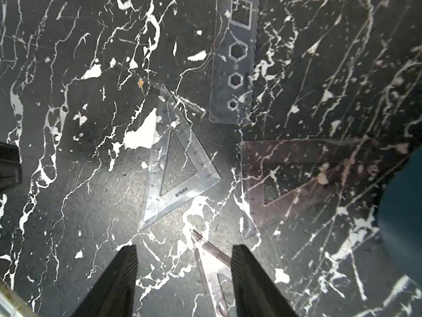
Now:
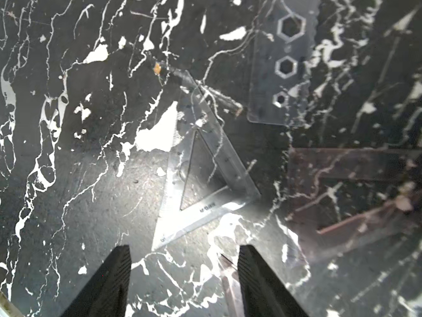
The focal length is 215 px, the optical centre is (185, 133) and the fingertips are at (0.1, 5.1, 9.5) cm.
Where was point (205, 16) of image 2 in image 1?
[176, 43]
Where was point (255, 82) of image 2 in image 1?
[214, 92]
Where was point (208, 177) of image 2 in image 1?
[182, 167]
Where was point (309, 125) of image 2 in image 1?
[254, 123]
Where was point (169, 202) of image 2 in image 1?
[151, 190]
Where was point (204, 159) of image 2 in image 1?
[178, 153]
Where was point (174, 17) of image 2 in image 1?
[152, 43]
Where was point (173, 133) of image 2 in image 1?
[153, 133]
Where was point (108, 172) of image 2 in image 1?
[101, 168]
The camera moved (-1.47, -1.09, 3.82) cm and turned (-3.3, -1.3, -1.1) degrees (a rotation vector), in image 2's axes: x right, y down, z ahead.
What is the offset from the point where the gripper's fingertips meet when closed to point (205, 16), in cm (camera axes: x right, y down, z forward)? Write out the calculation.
Match in image 1: (176, 43)
Lens distortion: small
Corrected for the turn = (176, 43) rotated by (3.3, 1.3, 1.1) degrees = (183, 28)
Parallax in x = 183 − 205 = -22 px
Pixels from centre = 183 − 185 = -2 px
Depth = (focal length × move right − pixels from centre × move ahead) ÷ parallax = (215 × (-1.47) − (-2) × 3.82) ÷ (-22) = (-316.05 − (-7.64)) ÷ (-22) = -308.41 ÷ (-22) = 14.0 cm
Right of the camera ≈ 1.3 cm
Down from the camera ≈ -7.1 cm
From the fingertips = (right, down, depth) − fingertips = (1.3, -7.1, 14.0) − (0.1, 5.1, 9.5) = (1.2, -12.2, 4.5) cm
If I closed now, would that point be between the fingertips? no
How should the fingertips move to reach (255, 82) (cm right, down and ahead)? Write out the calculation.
Match in image 1: (214, 92)
Lens distortion: small
Corrected for the turn = (214, 92) rotated by (3.3, 1.3, 1.1) degrees = (220, 79)
Parallax in x = 220 − 255 = -35 px
Pixels from centre = 220 − 185 = 35 px
Depth = (focal length × move right − pixels from centre × move ahead) ÷ parallax = (215 × (-1.47) − 35 × 3.82) ÷ (-35) = (-316.05 − 133.7) ÷ (-35) = -449.75 ÷ (-35) = 12.8 cm
Right of the camera ≈ 4.3 cm
Down from the camera ≈ -2.8 cm
From the fingertips = (right, down, depth) − fingertips = (4.3, -2.8, 12.8) − (0.1, 5.1, 9.5) = (4.2, -7.9, 3.3) cm
If I closed now, would that point be between the fingertips? no
